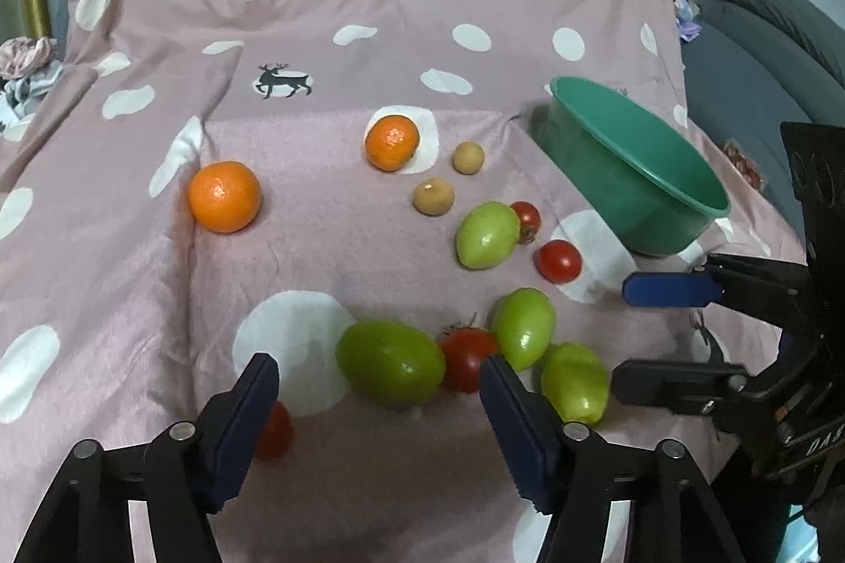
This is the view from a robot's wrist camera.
Looking at the picture, would you say the green fruit at pixel (390, 361) is left or right of the red fruit at pixel (557, 258)?
[A] right
[B] left
[B]
Which horizontal direction in the frame leads the green bowl at pixel (652, 186) to the green fruit at pixel (390, 361)?
[A] left
[B] right
[A]
If the robot picked up the green fruit at pixel (390, 361) and set it down at the red fruit at pixel (557, 258), would the object move farther from the camera or closer to the camera?
[A] farther
[B] closer
[A]
